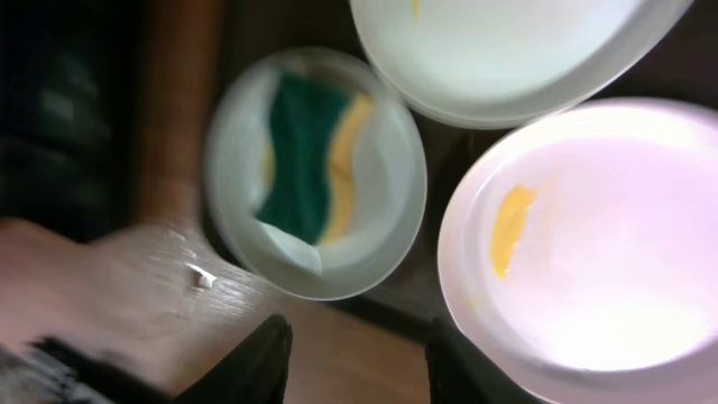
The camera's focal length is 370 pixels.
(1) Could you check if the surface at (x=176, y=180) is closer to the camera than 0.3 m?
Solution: no
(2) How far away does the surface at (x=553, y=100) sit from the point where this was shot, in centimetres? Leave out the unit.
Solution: 23.4
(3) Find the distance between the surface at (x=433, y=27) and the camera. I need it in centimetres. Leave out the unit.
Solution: 26.7
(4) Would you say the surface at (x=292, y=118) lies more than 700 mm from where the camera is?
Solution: no
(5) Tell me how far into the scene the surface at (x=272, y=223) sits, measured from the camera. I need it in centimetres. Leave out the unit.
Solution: 31.0
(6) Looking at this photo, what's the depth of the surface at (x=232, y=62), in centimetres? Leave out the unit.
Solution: 34.6
